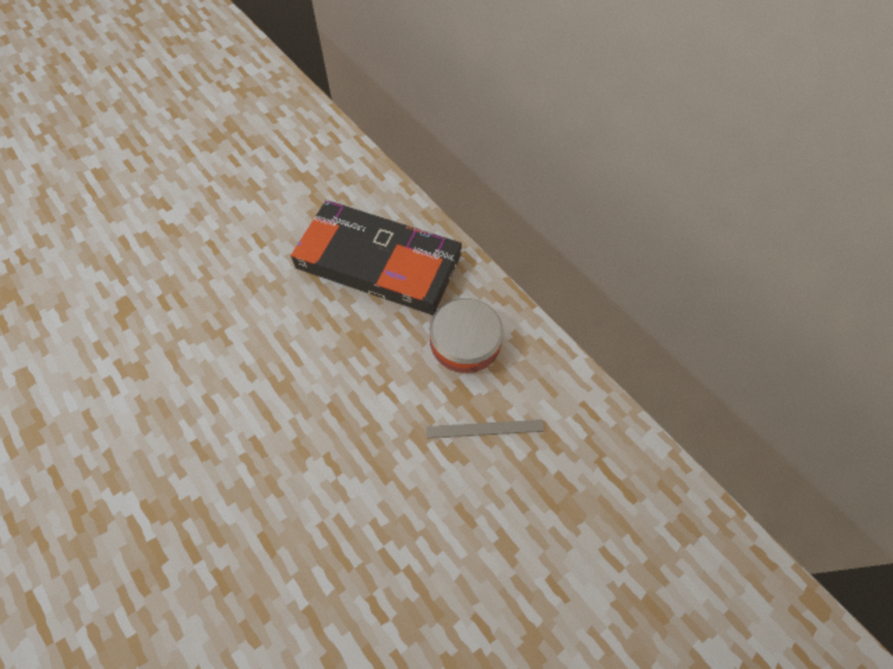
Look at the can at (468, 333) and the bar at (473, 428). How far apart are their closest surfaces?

~6.0 centimeters

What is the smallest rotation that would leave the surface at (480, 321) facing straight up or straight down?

~0 deg

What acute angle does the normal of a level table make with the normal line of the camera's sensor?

~28 deg

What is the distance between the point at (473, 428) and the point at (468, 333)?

~10.6 centimeters

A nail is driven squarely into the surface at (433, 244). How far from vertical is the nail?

~0 deg

